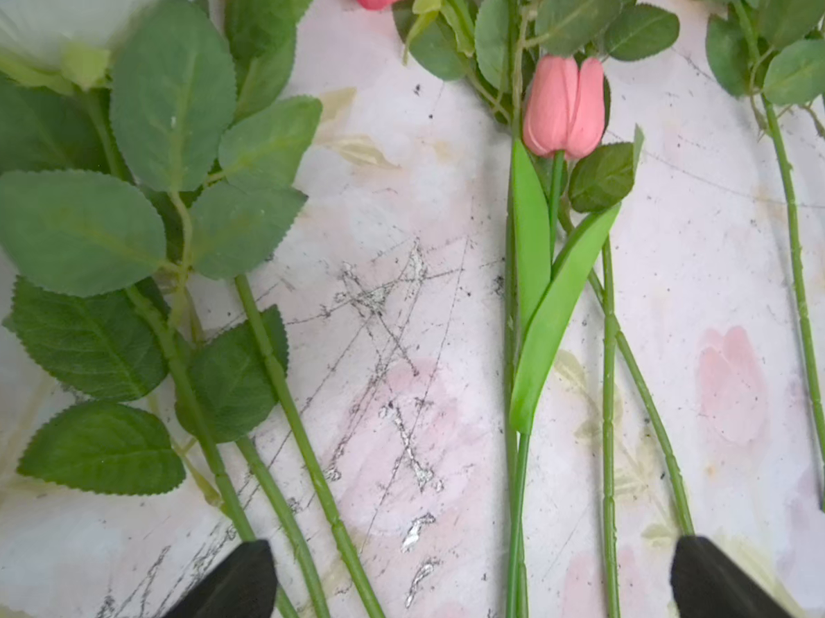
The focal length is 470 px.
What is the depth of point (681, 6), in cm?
29.7
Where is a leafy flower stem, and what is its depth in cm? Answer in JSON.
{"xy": [276, 375], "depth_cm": 18.6}
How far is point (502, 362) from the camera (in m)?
0.23
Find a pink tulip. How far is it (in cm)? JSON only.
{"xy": [567, 112], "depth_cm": 20.4}
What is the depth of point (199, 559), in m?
0.18
